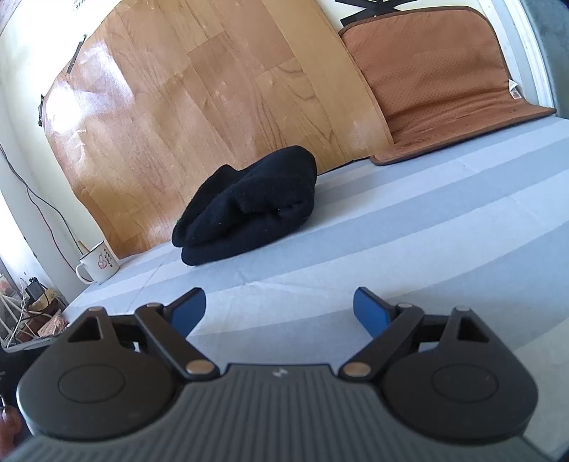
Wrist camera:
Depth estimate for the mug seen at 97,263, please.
53.6cm
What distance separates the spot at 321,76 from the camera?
40.1cm
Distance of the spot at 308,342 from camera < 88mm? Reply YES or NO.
NO
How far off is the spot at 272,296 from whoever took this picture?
20.8cm
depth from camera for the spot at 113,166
53.9cm
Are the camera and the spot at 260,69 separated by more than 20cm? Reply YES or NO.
YES
